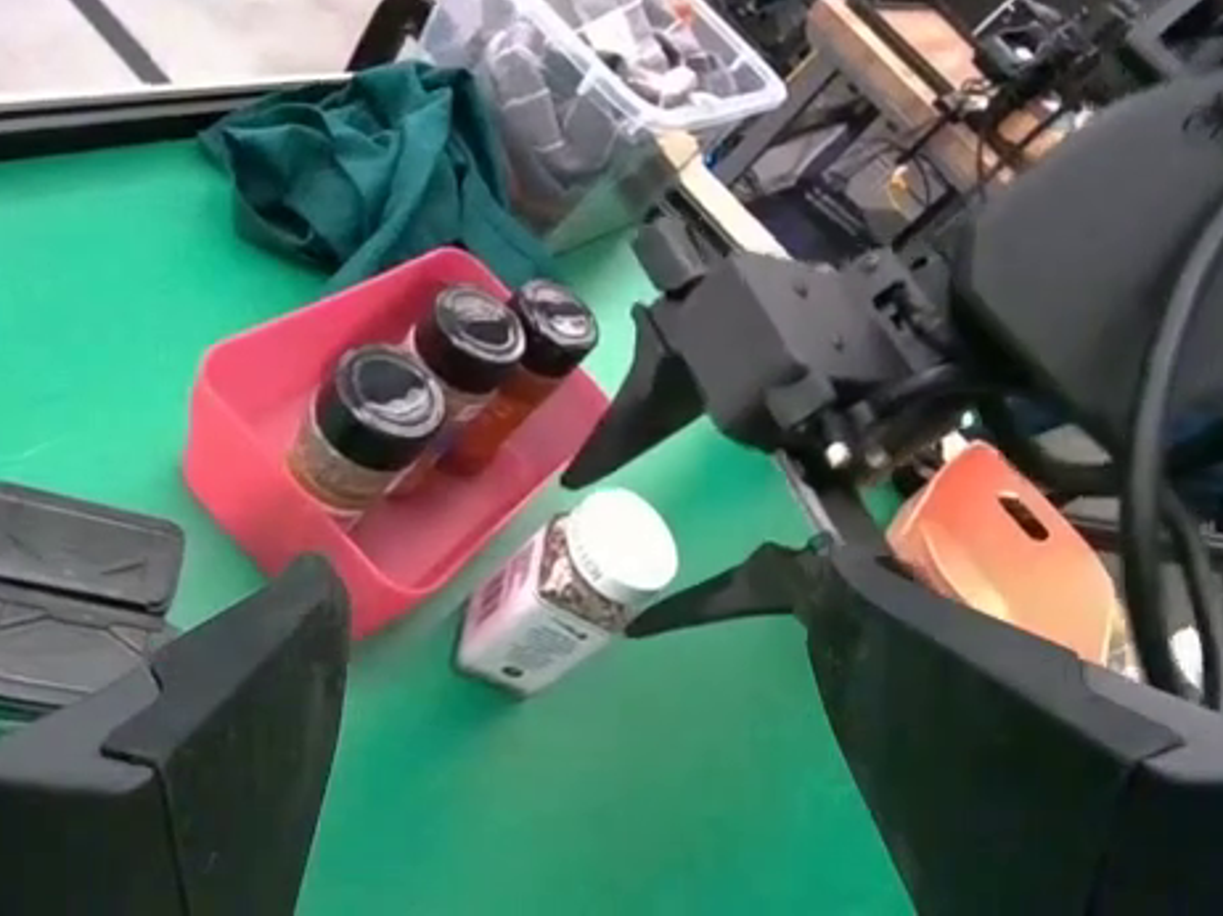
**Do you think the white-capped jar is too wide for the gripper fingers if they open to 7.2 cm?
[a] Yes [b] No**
b

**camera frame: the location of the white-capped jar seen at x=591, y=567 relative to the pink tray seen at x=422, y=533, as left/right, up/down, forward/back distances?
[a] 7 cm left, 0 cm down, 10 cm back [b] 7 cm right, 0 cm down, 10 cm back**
b

